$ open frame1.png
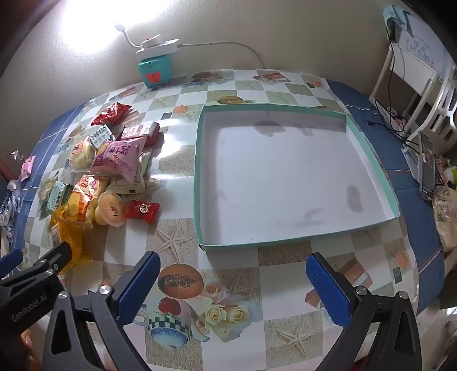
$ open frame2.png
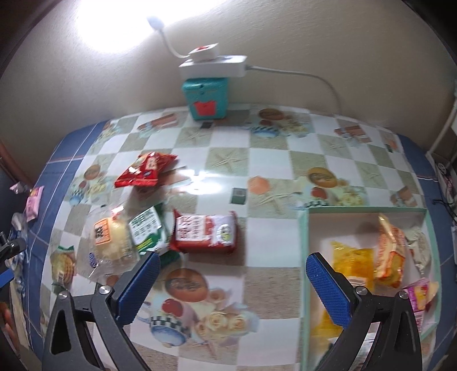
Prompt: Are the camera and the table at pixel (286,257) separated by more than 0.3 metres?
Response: no

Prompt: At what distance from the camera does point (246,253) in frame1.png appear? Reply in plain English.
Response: Point (246,253) in frame1.png lies at roughly 0.187 metres from the camera.

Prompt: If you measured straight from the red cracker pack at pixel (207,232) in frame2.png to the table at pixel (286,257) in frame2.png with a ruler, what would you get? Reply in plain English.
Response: From the red cracker pack at pixel (207,232) in frame2.png to the table at pixel (286,257) in frame2.png it is 0.094 metres.

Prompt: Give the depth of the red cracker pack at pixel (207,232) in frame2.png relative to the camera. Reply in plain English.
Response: Judging by eye, the red cracker pack at pixel (207,232) in frame2.png is 0.184 metres from the camera.

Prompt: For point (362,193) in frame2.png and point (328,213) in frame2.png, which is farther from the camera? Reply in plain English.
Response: Between point (362,193) in frame2.png and point (328,213) in frame2.png, the object deeper in the scene is point (362,193) in frame2.png.

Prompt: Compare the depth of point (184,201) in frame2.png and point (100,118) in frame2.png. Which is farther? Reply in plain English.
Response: For point (184,201) in frame2.png versus point (100,118) in frame2.png, the deeper object is point (100,118) in frame2.png.

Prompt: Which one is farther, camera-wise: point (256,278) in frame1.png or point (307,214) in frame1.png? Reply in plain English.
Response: Of point (256,278) in frame1.png and point (307,214) in frame1.png, the more distant from the viewpoint is point (307,214) in frame1.png.

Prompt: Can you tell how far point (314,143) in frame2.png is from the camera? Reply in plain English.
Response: Point (314,143) in frame2.png is at a depth of 0.282 metres.

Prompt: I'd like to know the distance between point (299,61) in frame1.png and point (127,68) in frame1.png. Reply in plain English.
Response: A straight line from point (299,61) in frame1.png to point (127,68) in frame1.png would be 0.531 metres long.

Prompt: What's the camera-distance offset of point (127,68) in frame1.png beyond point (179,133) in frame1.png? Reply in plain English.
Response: Compared with point (179,133) in frame1.png, point (127,68) in frame1.png is farther from the lens by 0.077 metres.

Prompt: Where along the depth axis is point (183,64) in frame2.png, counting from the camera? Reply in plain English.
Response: Relative to the camera, point (183,64) in frame2.png sits at a depth of 0.234 metres.

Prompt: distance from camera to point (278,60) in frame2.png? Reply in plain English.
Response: The camera depth at point (278,60) in frame2.png is 0.253 metres.

